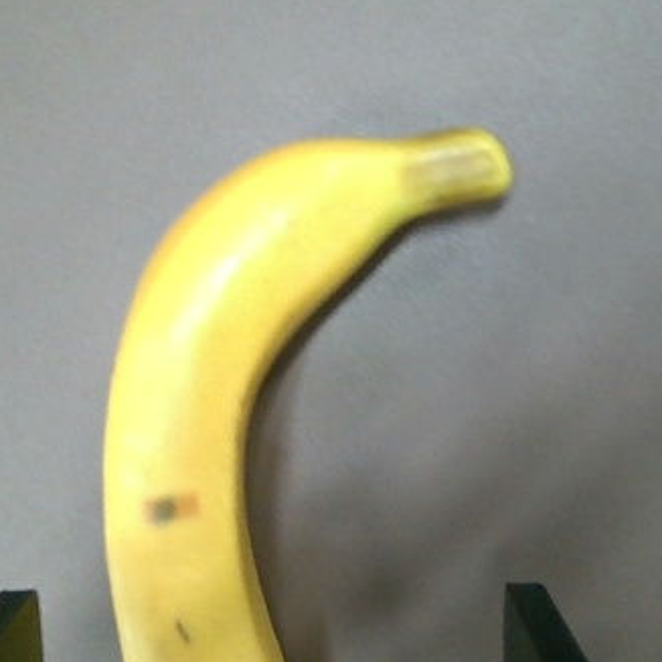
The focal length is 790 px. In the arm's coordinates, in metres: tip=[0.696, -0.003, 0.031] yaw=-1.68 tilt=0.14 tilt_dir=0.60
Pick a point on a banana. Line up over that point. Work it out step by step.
Banana: at (290, 227)
Where the gripper would land: (300, 553)
Gap right in the picture ≈ 0.003 m
Gap up in the picture ≈ 0.081 m
Picture right, in the arm's axes = (cos(yaw), sin(yaw)) = (cos(-1.68), sin(-1.68)) = (-0.109, -0.994)
Picture up, in the arm's axes = (-sin(yaw), cos(yaw)) = (0.994, -0.109)
Move = gap right × picture right + gap up × picture up = 0.003 × (-0.109, -0.994) + 0.081 × (0.994, -0.109) = (0.080, -0.012) m
Target = tip + move = (0.696, -0.003) + (0.080, -0.012) = (0.776, -0.015) m
Length of the move = √(0.080² + (-0.012)²) = 0.081 m
Already lined up (within 0.02 m)? 0.081 ≥ 0.02, so no
